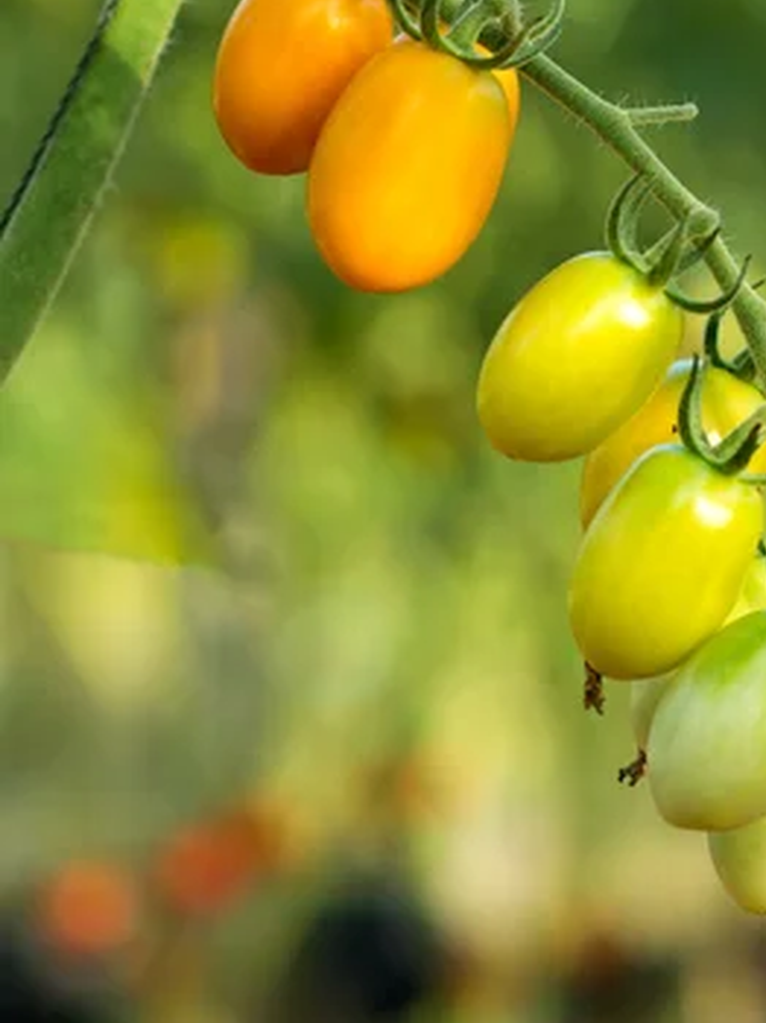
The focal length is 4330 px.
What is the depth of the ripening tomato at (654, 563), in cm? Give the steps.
Edge pixels: (711, 466), (602, 677)
True size ≈ 3.4 cm
Apparent size = √((711 - 602)² + (677 - 466)²) = 237 px
Depth = focal length × true size / apparent size = 4330 × 3.4 / 237 = 62.1 cm
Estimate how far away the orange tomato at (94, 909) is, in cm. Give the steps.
Edge pixels: (36, 909), (139, 909)
True size ≈ 9.3 cm
Apparent size = 139 - 36 = 103 px
Depth = focal length × true size / apparent size = 4330 × 9.3 / 103 = 391.0 cm
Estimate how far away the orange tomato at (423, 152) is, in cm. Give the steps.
Edge pixels: (450, 55), (356, 290)
True size ≈ 3.6 cm
Apparent size = √((450 - 356)² + (290 - 55)²) = 253 px
Depth = focal length × true size / apparent size = 4330 × 3.6 / 253 = 61.6 cm
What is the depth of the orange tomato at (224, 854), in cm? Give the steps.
Edge pixels: (158, 890), (277, 830)
True size ≈ 11.9 cm
Apparent size = √((277 - 158)² + (890 - 830)²) = 133 px
Depth = focal length × true size / apparent size = 4330 × 11.9 / 133 = 387.4 cm
